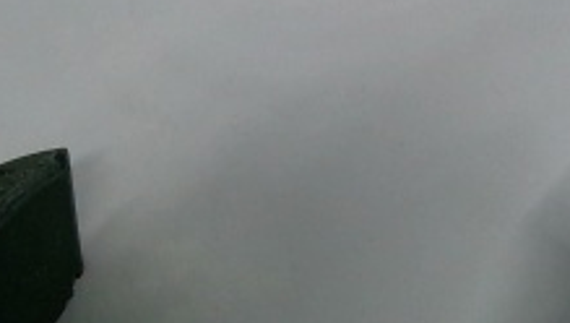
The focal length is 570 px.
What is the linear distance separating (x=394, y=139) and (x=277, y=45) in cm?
3.2

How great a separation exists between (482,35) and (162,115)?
7.1cm

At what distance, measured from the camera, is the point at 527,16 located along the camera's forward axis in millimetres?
124

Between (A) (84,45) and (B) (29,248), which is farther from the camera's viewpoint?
(A) (84,45)

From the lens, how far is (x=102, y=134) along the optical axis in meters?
0.11

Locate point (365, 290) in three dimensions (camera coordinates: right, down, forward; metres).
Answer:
(0.014, 0.023, 0.101)

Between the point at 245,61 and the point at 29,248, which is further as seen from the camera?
the point at 245,61

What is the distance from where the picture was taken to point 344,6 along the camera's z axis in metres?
0.12

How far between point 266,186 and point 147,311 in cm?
3.1

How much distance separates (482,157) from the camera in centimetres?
11.1

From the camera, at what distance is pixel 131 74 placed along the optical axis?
0.12 m

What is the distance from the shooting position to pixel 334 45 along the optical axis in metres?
0.12

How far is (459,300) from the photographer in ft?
0.33

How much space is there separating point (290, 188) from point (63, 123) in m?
0.05

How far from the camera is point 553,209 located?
0.350 feet

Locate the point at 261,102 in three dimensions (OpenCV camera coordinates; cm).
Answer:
(-0.5, -1.2, 11.6)

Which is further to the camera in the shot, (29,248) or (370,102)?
(370,102)

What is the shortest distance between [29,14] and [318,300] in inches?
3.49

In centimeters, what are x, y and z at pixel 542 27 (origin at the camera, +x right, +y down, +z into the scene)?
(5.7, -3.0, 12.3)

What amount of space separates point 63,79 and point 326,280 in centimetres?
6.8

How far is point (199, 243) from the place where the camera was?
0.343 ft
